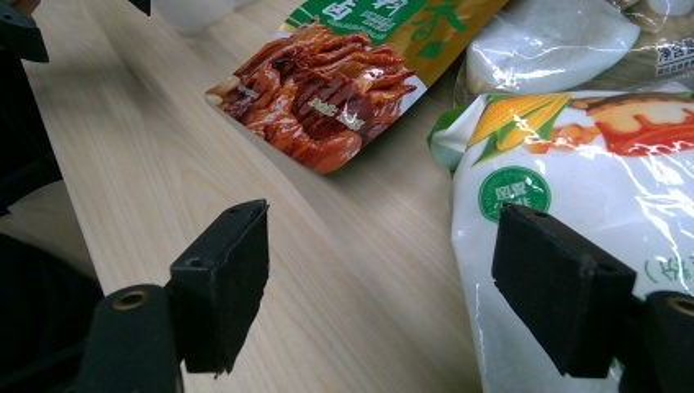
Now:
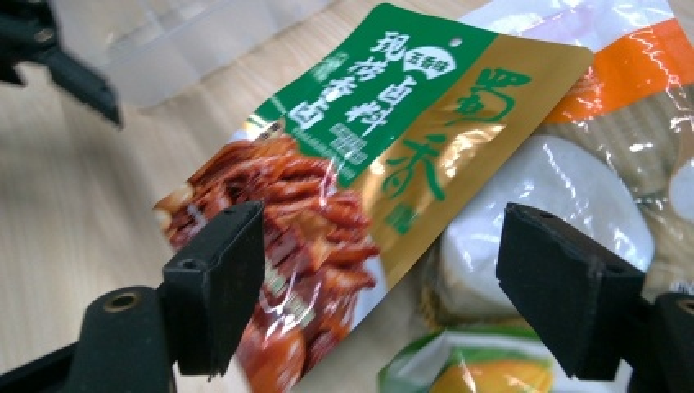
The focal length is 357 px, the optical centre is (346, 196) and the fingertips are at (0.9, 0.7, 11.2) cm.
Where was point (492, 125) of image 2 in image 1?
out of view
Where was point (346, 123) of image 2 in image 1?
[373, 10]
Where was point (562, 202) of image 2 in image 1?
[562, 17]
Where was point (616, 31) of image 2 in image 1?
out of view
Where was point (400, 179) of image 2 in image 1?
[425, 30]
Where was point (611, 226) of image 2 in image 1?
[603, 21]
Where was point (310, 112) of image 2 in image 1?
[340, 8]
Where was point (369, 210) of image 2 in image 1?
[402, 53]
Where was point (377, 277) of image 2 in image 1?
[416, 85]
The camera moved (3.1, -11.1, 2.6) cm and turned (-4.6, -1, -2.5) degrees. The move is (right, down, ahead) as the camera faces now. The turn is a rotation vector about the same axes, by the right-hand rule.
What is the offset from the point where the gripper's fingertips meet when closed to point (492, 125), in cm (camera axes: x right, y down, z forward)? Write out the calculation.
Same point in image 1: out of view, so can't triangulate
Depth ≈ 18.3 cm
Right of the camera = (x - centre x) × depth / focal length = (492 - 346) × 18.3 / 357 = 7.5 cm
Down from the camera = (y - centre y) × depth / focal length = (125 - 196) × 18.3 / 357 = -3.6 cm
Offset = (right, down, depth) - fingertips = (7.5, -3.6, 18.3) - (0.9, 0.7, 11.2) = (6.6, -4.3, 7.1) cm
Would the fingertips close on that exact spot? no
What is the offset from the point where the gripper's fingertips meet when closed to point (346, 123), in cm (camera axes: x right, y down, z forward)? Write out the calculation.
Same point in image 1: (373, 10)
Lens distortion: small
Without the rotation = (373, 10) rotated by (4.6, 1, 2.5) degrees = (390, -27)
Shift in y = -27 - 123 = -150 px
Pixels from centre = -27 - 196 = -223 px
Depth = (focal length × move down - pixels from centre × move ahead) / shift = (357 × (-11.1) - (-223) × 2.6) / (-150) = (-3962.7 - (-579.8)) / (-150) = -3382.9 / (-150) = 22.6 cm
Right of the camera = (x - centre x) × depth / focal length = (346 - 346) × 22.6 / 357 = 0.0 cm
Down from the camera = (y - centre y) × depth / focal length = (123 - 196) × 22.6 / 357 = -4.6 cm
Offset = (right, down, depth) - fingertips = (0.0, -4.6, 22.6) - (0.9, 0.7, 11.2) = (-0.9, -5.3, 11.4) cm
Would the fingertips close on that exact spot? no
